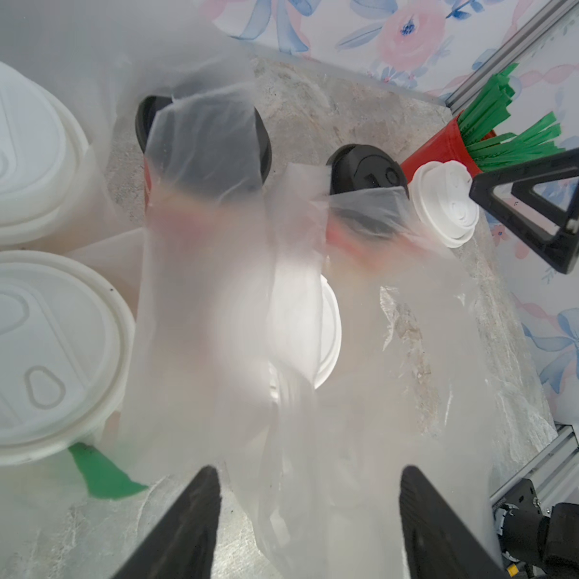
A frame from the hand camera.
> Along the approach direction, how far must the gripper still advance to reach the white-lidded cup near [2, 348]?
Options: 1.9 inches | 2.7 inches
1.9 inches
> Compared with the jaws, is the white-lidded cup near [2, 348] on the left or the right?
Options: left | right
left
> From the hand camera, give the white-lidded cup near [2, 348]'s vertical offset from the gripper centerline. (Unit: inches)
Up: 0.4 inches
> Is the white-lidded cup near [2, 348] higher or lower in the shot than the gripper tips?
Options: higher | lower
higher
